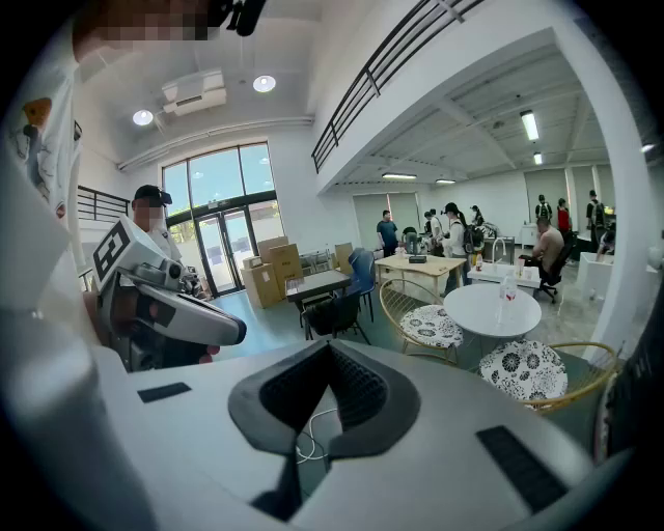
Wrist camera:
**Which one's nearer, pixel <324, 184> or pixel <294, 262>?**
Going with pixel <294, 262>.

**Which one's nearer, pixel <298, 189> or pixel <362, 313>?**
Going with pixel <362, 313>.

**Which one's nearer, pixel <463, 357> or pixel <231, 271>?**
Going with pixel <463, 357>.

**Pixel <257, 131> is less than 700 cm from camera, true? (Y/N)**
Y

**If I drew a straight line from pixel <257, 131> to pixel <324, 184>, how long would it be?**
Roughly 287 cm in a straight line.

